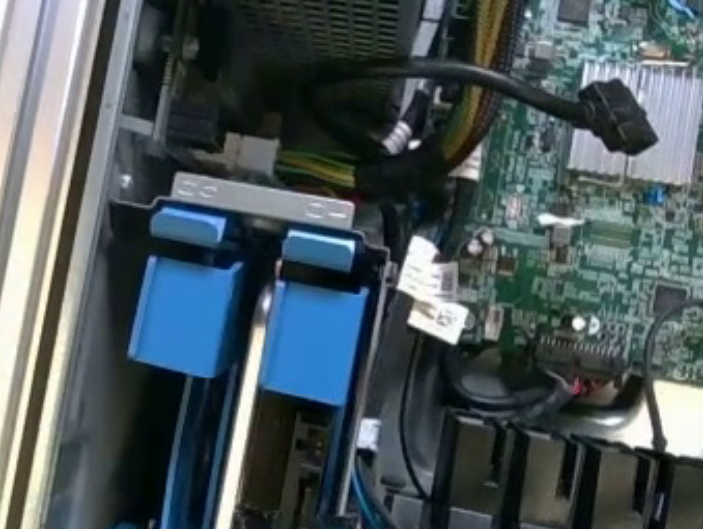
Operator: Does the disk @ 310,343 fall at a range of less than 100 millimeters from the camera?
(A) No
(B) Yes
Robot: (A)
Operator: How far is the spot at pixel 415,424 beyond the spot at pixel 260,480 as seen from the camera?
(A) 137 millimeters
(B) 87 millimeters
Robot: (A)
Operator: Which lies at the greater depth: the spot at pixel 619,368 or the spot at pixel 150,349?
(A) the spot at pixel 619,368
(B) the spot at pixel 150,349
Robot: (A)
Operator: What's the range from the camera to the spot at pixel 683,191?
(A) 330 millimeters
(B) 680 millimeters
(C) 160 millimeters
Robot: (A)
